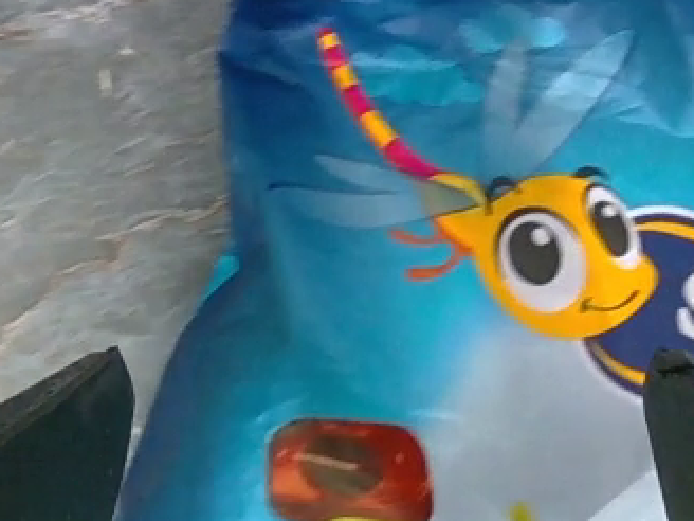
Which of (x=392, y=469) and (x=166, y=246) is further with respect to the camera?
(x=166, y=246)

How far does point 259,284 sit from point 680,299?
0.257 ft

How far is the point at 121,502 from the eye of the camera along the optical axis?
17.5 centimetres

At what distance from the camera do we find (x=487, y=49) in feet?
0.57

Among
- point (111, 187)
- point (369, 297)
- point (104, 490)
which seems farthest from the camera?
point (111, 187)

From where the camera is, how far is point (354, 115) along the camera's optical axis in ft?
0.56

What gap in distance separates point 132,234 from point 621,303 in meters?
0.10

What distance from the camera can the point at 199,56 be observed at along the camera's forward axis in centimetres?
19.4

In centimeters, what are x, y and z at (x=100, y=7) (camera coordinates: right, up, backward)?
(-5.0, 5.2, -19.1)

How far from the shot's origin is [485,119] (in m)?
0.17

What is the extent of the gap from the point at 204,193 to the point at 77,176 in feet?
0.09

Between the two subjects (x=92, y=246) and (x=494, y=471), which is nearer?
(x=494, y=471)

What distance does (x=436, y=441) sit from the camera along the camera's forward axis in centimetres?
15.5

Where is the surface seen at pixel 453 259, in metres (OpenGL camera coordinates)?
(0.019, 0.000, -0.164)

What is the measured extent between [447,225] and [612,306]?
3.4 cm

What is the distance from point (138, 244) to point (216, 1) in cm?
5.4

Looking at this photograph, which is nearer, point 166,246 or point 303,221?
point 303,221

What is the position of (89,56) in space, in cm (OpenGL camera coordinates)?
(-5.3, 4.2, -19.1)

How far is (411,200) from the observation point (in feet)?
0.55

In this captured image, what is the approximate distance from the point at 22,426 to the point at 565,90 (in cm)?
11.6

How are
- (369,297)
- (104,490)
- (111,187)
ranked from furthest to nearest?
1. (111,187)
2. (369,297)
3. (104,490)

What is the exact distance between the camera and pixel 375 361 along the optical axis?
156 millimetres

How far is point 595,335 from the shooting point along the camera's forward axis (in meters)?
0.17
